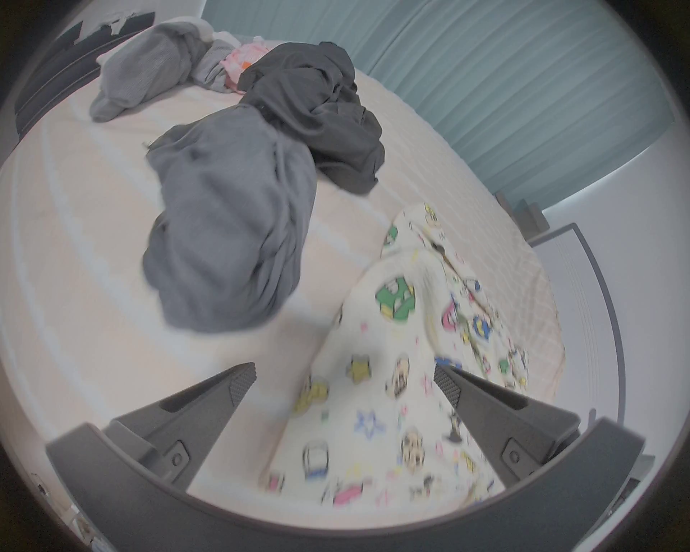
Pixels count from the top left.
Query: Straight-line distance, the point at (x=360, y=120) to the point at (x=493, y=153)? Answer in centimetres. A rough figure will do.
Result: Straight line: 142 cm.
Query: please estimate depth for the point at (x=452, y=245)
Answer in centimetres. A rough figure will do.
Result: 32 cm.
Query: Give me the range from the camera to the point at (x=444, y=212). Answer in centimetres. A rough figure will do.
Result: It's 36 cm away.
Query: So how far away from us is the point at (x=414, y=172) in this picture? Answer in centimetres. A rough figure will do.
Result: I'd estimate 36 cm.
Query: Which of the two, the point at (x=284, y=327) or the point at (x=385, y=300), is further from the camera?
Result: the point at (x=385, y=300)
Query: Pick the nearer of the point at (x=360, y=120) and the point at (x=493, y=153).
Result: The point at (x=360, y=120) is the nearer one.
Query: Let me check the distance from the point at (x=444, y=212) to the point at (x=452, y=245). Answer in centimetres. A rough figure will do.
Result: About 9 cm, straight-line.
Query: Give me the direct distance from the point at (x=284, y=327) to the point at (x=414, y=172). Answer in centimetres. A rough figure will do.
Result: ~40 cm
